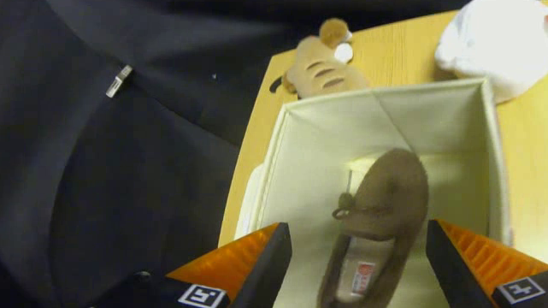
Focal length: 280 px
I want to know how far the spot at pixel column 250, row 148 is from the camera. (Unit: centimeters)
Roughly 57.3 centimeters.
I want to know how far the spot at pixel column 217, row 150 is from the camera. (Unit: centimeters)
Roughly 98.7 centimeters.
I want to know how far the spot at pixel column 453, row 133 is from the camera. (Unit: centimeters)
Roughly 23.0 centimeters.
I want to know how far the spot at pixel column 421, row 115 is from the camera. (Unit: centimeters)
Roughly 21.7 centimeters.
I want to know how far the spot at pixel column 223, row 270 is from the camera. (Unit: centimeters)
Roughly 11.1 centimeters.
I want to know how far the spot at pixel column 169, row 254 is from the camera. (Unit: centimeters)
Roughly 80.9 centimeters.
